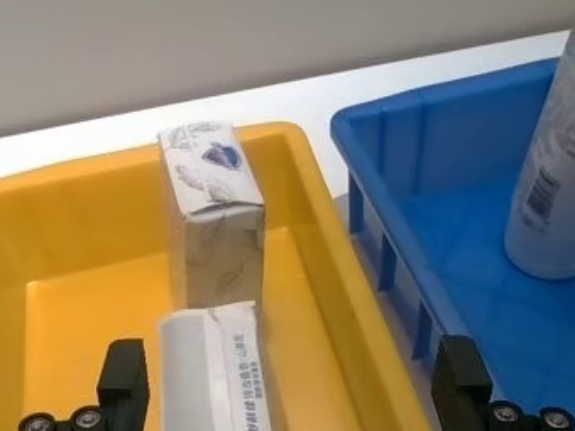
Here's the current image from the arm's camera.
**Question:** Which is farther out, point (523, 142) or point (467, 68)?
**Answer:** Probably point (467, 68).

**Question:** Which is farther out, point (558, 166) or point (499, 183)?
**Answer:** Probably point (499, 183).

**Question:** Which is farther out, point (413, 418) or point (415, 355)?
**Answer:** Probably point (415, 355).

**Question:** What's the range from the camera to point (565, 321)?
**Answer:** Looks like 34 cm.

